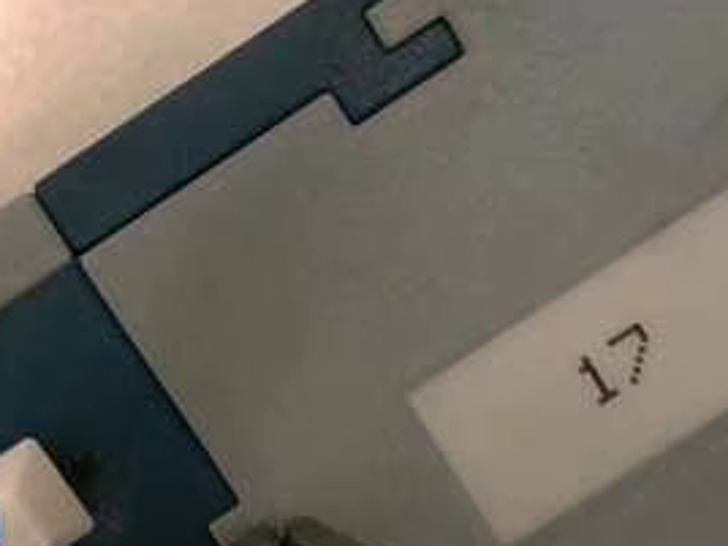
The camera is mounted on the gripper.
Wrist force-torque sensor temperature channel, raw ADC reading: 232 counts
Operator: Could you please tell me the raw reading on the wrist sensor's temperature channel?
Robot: The raw reading is 232 counts.
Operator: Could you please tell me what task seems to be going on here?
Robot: The task isn't clear from this close-up view.
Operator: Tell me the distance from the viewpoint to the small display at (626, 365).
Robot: 15.4 cm
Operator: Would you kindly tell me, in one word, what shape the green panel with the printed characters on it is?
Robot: It's actually off-white, not green: rectangular.
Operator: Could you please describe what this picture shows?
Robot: It is a tilted close-up of a flat grey surface with dark blue sections along its edge, a pale rectangle bearing dark characters, and a small pale block at the lower left.
